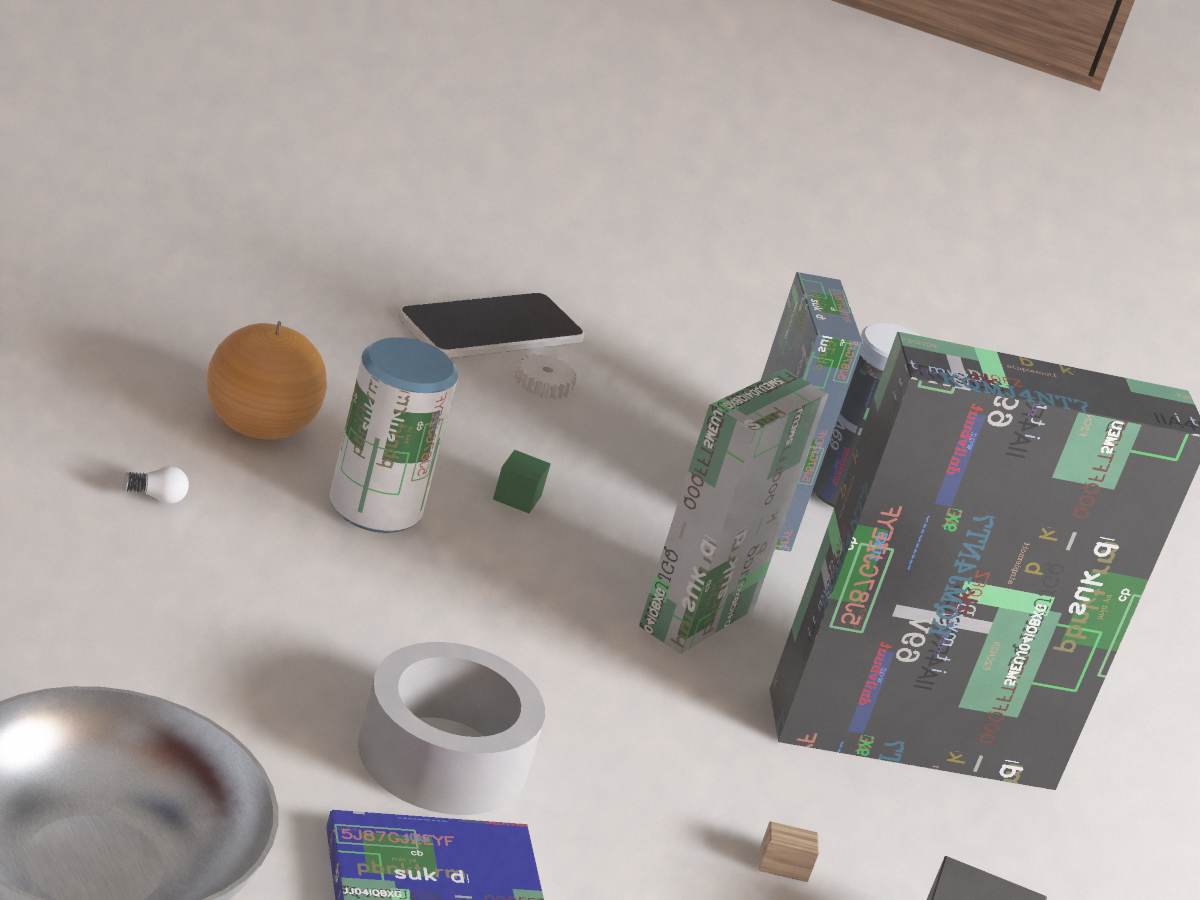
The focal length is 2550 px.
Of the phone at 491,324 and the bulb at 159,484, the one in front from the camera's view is the bulb.
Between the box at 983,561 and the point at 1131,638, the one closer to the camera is the box at 983,561.
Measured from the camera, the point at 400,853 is 1.46 metres away.
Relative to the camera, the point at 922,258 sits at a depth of 2.35 metres.
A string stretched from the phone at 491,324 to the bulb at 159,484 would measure 0.40 metres.
